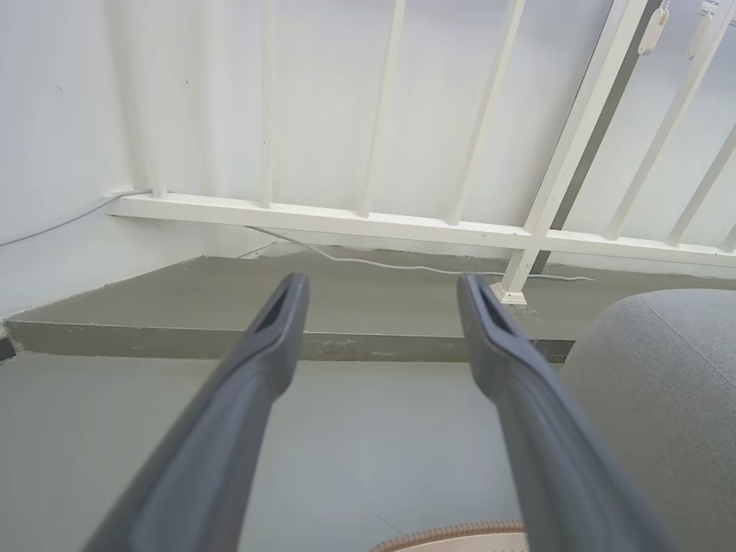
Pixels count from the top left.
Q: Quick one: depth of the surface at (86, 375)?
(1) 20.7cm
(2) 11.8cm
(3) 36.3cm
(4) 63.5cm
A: 4
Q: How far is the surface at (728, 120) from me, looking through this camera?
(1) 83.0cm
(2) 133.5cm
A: 1
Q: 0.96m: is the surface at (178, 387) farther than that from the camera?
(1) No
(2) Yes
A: 1
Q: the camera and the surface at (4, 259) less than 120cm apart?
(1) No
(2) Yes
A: 2
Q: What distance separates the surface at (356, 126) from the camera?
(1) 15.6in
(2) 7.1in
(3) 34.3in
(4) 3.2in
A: 3
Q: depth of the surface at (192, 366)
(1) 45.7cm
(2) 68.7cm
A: 2
